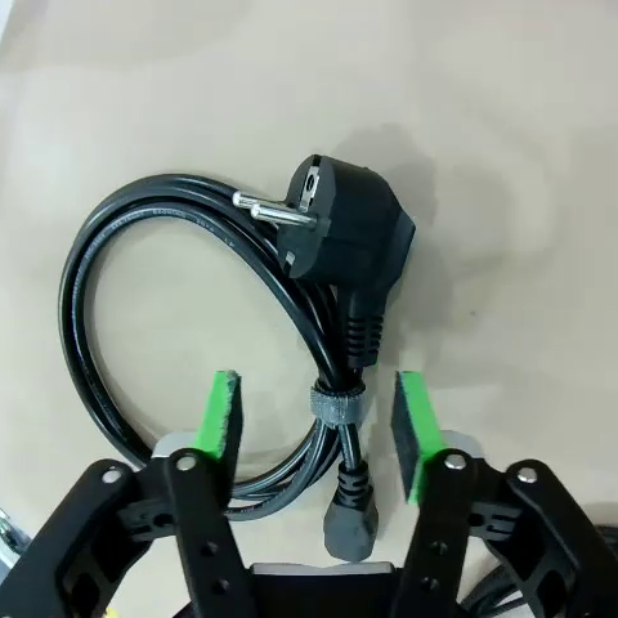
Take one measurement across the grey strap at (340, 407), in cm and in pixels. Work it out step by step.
Physical size ≈ 1.8 cm
Edge pixels: (311, 406), (362, 409)
Apparent size = sqrt((362 - 311)^2 + (409 - 406)^2) = 51 px
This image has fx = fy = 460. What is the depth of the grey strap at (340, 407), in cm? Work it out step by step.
Distance = focal length * physical size / apparent size = 460 * 1.8 / 51 = 16.2 cm
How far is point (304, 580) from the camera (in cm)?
7.6
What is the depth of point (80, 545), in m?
0.079
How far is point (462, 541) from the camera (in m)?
0.078
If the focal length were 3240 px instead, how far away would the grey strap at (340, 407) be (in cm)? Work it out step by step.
Distance = focal length * physical size / apparent size = 3240 * 1.8 / 51 = 114.4 cm
